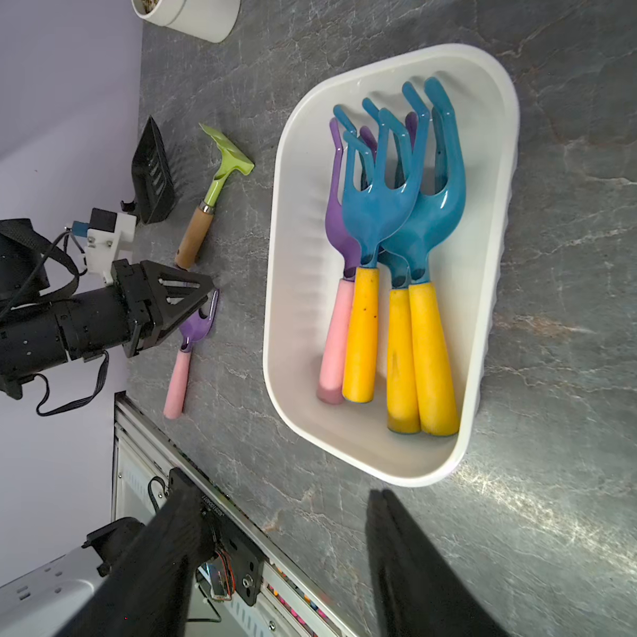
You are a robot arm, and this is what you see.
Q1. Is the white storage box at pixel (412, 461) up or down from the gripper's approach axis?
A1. down

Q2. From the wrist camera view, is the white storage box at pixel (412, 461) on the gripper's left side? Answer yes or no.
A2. no

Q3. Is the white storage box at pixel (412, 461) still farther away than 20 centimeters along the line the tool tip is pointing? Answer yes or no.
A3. no

